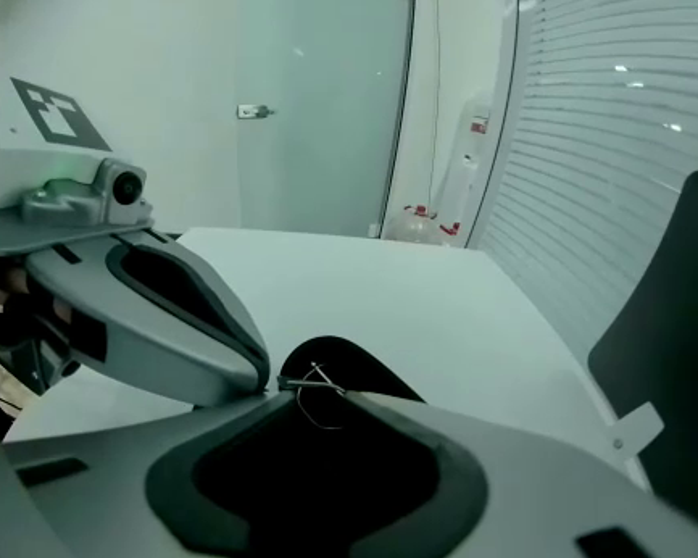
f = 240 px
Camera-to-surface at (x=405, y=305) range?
0.33 metres

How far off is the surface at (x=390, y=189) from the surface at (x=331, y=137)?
0.44 metres

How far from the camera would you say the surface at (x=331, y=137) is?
1.18 metres

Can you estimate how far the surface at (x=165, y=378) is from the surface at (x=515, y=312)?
0.43 metres

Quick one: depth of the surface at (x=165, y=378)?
0.07 metres

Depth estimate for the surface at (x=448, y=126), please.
1.37 metres

